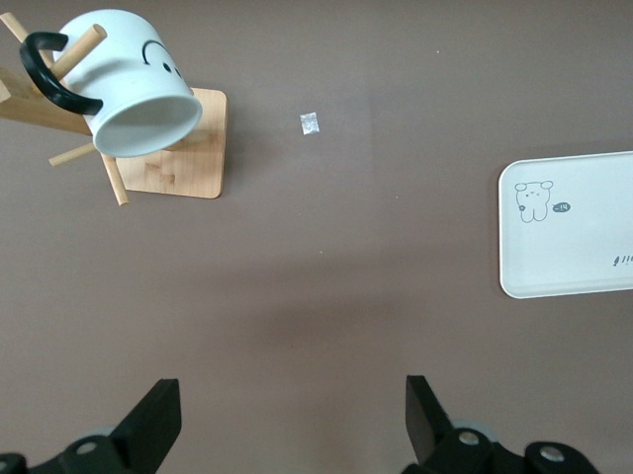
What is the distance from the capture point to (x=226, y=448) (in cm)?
65.8

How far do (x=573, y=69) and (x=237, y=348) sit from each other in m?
0.67

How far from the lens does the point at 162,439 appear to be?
134 millimetres

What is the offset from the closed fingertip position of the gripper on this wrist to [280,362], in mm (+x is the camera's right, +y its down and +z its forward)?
(-55, 140, 469)

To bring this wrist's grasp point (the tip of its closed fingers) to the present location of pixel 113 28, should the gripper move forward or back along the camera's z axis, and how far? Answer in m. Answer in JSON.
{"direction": "forward", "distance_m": 0.128}

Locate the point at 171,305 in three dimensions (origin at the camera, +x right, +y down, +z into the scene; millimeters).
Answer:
(-240, 105, 618)

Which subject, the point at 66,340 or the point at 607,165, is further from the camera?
the point at 66,340

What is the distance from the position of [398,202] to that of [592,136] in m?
0.31

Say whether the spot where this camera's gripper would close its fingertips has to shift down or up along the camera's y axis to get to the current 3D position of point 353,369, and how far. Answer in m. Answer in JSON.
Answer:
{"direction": "down", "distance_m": 0.152}

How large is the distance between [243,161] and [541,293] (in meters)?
0.52

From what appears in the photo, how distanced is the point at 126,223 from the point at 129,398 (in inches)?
11.72

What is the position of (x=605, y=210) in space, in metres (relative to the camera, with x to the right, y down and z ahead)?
(0.450, -0.048, 0.598)

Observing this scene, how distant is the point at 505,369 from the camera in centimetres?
63.7

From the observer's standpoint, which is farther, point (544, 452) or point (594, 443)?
point (594, 443)

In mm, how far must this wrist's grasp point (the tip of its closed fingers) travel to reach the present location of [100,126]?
255

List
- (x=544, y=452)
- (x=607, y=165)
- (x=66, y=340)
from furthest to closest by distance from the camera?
(x=66, y=340) → (x=607, y=165) → (x=544, y=452)

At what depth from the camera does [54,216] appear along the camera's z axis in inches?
23.44

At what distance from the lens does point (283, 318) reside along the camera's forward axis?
0.62 metres

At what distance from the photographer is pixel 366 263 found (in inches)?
23.98

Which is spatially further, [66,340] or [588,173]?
[66,340]

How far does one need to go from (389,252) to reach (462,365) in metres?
0.23

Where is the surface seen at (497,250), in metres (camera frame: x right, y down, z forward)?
(0.282, 0.015, 0.607)

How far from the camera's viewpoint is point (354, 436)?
25.78 inches

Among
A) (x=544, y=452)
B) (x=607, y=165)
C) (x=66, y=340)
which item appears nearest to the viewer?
(x=544, y=452)

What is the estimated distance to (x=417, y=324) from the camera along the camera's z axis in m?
0.62

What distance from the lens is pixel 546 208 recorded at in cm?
59.6

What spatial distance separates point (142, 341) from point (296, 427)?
295 millimetres
